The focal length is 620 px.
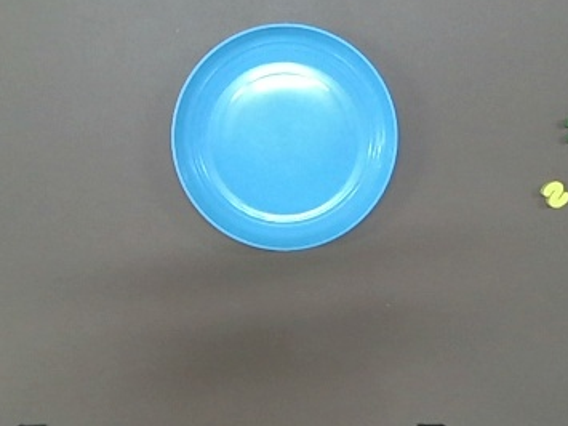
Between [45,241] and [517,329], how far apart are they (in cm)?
45.6

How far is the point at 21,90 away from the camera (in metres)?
0.552

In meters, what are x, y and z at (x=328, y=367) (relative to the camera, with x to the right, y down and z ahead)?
(0.043, 0.149, 0.600)

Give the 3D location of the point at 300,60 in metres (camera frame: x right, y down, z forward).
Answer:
(0.014, -0.135, 0.546)

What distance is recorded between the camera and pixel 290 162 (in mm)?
562

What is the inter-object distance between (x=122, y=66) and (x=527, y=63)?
14.35 inches

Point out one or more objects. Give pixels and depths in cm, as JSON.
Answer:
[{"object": "blue plate", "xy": [285, 138], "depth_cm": 55.9}]

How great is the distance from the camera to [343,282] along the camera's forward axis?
58.8cm

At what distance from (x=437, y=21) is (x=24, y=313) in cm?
46.8

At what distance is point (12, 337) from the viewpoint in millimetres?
588

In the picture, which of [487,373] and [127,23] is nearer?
[127,23]

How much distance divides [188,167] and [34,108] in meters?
0.151

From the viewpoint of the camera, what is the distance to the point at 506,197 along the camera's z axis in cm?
57.9

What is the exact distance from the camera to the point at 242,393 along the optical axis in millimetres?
602

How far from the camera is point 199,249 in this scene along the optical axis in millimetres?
579

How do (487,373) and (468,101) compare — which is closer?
(468,101)

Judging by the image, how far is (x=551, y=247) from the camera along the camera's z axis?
587 millimetres
